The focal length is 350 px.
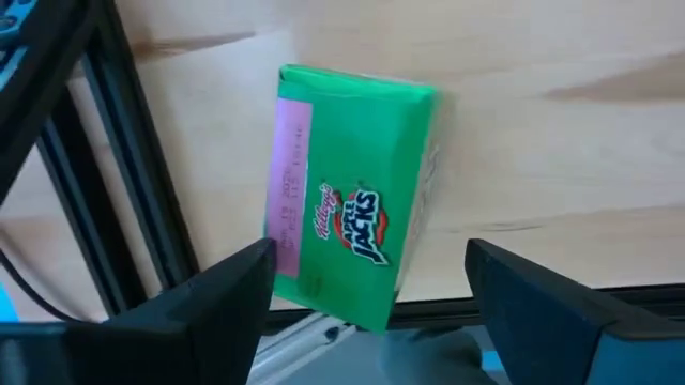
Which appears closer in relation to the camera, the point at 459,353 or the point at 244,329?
the point at 244,329

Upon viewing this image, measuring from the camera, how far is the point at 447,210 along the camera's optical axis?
21.7 centimetres

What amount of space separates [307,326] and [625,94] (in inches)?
9.13

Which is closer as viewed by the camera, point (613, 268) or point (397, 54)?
point (397, 54)

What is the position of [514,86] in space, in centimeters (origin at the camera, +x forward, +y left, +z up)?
(19.0, -9.3, 6.0)

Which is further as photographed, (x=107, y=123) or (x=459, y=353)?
(x=459, y=353)

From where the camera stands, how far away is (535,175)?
20.3 centimetres

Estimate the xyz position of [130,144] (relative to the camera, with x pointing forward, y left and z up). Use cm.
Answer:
(22.0, 13.7, 3.3)

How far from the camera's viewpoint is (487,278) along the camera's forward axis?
0.307 feet

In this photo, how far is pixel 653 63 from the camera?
177mm

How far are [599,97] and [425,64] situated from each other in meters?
0.095

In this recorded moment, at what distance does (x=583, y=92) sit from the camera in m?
0.186

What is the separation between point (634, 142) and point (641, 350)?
0.187m

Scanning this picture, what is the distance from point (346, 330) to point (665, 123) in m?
0.227

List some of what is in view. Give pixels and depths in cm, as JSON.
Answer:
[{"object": "green cereal box", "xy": [348, 198], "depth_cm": 9.9}]

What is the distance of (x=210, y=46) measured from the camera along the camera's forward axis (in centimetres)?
20.7

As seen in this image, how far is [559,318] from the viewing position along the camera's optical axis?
6.8cm

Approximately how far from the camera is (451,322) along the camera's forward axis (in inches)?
9.44
